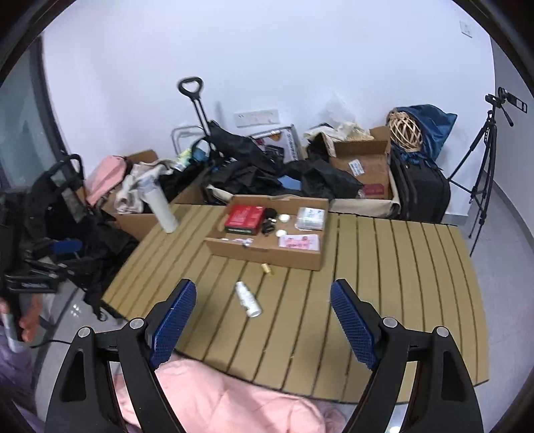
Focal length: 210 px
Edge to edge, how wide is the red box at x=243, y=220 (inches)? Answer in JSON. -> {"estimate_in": 4.5}
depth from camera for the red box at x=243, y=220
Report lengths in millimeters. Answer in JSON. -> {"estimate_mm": 623}
